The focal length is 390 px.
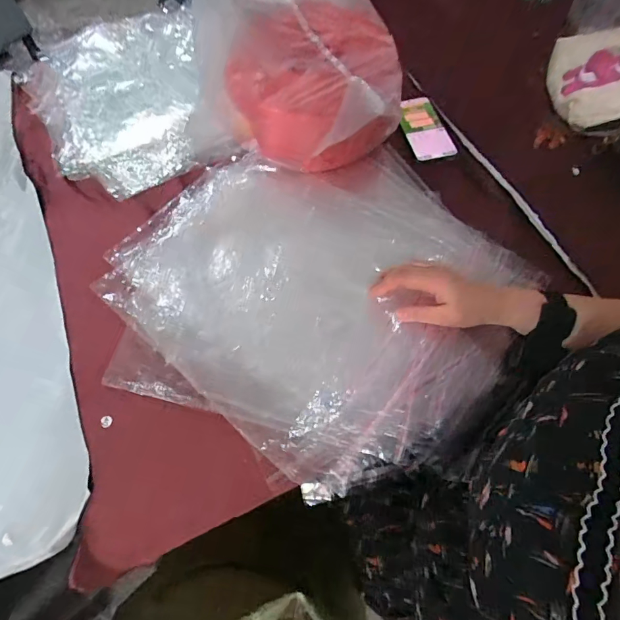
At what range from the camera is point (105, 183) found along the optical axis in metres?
0.68

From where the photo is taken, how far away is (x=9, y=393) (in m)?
0.50

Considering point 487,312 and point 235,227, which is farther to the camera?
point 235,227

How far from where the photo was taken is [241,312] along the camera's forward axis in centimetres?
52.0

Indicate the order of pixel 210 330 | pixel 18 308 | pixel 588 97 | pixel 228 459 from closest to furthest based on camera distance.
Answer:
1. pixel 228 459
2. pixel 210 330
3. pixel 18 308
4. pixel 588 97

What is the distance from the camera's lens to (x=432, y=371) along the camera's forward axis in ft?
1.59

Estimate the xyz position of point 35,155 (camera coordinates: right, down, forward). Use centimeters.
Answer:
(-51.3, -29.0, 73.4)

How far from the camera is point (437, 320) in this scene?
49.7cm

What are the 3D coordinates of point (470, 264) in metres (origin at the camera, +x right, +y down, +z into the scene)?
(0.223, -0.063, 0.546)

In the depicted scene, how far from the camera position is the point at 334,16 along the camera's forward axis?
68.3 centimetres

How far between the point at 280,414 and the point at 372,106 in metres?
0.47

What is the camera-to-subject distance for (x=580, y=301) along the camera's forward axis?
46.9 cm

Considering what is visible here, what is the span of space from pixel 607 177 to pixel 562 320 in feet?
1.20

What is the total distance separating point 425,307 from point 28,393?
1.692 feet

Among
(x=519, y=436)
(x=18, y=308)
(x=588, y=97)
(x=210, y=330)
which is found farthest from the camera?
(x=588, y=97)

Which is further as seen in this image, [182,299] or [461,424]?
[182,299]

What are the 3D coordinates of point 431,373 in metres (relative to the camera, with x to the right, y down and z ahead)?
(0.150, 0.078, 0.484)

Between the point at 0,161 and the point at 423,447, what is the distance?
870 mm

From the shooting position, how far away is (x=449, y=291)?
1.620 ft

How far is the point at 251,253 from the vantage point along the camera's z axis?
0.58 m

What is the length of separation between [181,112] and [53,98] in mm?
286

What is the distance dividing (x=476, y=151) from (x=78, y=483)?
2.579 ft
